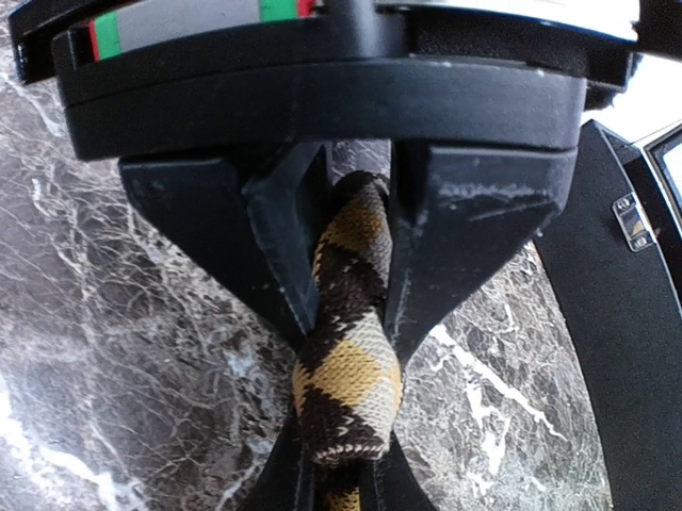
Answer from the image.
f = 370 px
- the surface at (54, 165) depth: 3.7 in
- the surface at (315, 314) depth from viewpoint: 3.1 in
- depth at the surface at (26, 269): 3.2 in
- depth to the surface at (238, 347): 4.1 in
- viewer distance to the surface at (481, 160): 1.4 in
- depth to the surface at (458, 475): 4.7 in
